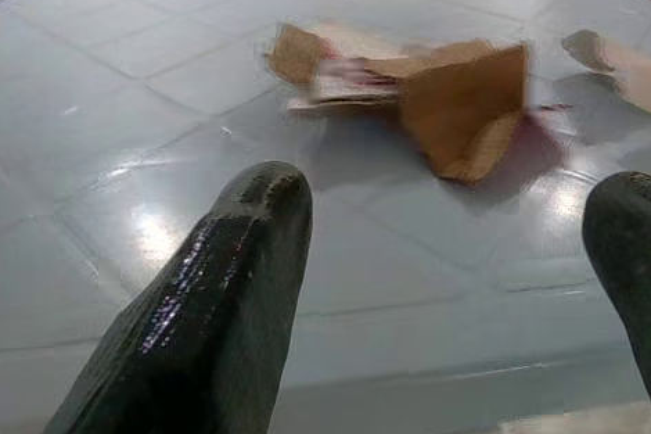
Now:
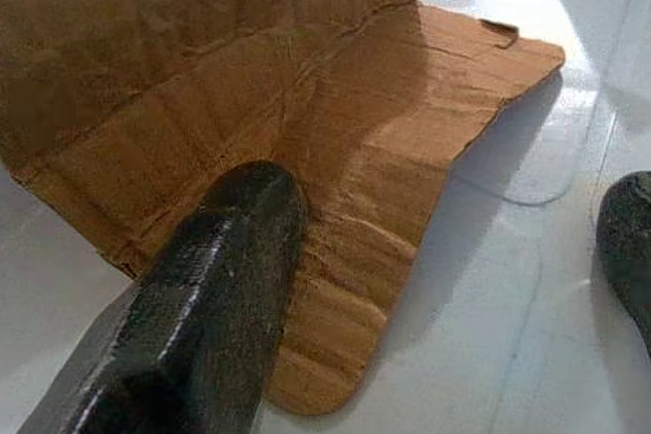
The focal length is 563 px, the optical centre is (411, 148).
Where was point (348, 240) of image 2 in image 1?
[491, 150]
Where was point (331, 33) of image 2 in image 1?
[482, 99]
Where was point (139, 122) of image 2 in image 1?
[438, 105]
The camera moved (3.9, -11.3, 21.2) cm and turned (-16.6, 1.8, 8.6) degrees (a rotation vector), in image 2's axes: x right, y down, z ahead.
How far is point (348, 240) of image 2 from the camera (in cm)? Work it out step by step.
Match in image 1: (491, 150)
Lens distortion: small
With the camera's turn undone = (491, 150) rotated by (16.6, -1.8, -8.6) degrees = (463, -28)
Disparity in y = -28 - 240 = -268 px
Pixels from centre = -28 - 148 = -176 px
Depth = (focal length · move down - pixels from centre · move ahead) / disparity = (563 · (-11.3) - (-176) · 21.2) / (-268) = (-6361.9 - (-3731.2)) / (-268) = -2630.7 / (-268) = 9.8 cm
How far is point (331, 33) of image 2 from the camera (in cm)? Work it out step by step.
Match in image 1: (482, 99)
Lens distortion: small
With the camera's turn undone = (482, 99) rotated by (16.6, -1.8, -8.6) degrees = (447, -83)
Disparity in x = 447 - 331 = 116 px
Pixels from centre = 447 - 411 = 36 px
Depth = (focal length · move right - pixels from centre · move ahead) / disparity = (563 · 3.9 - 36 · 21.2) / 116 = (2195.7 - 763.2) / 116 = 1432.5 / 116 = 12.3 cm
